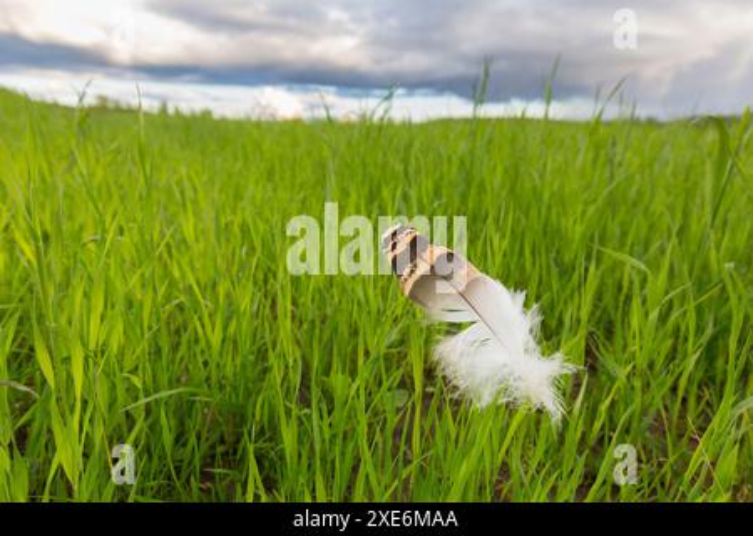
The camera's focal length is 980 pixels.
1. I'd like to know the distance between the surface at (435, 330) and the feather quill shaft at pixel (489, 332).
That's roughly 5 centimeters.
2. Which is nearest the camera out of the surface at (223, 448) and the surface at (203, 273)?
The closer one is the surface at (223, 448).
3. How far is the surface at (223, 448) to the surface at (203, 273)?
My estimate is 9 centimeters.
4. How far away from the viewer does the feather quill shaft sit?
Looks like 38 centimeters.
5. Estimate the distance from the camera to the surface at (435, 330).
42 centimeters or so.
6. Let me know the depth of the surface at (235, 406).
It's 39 centimeters away.
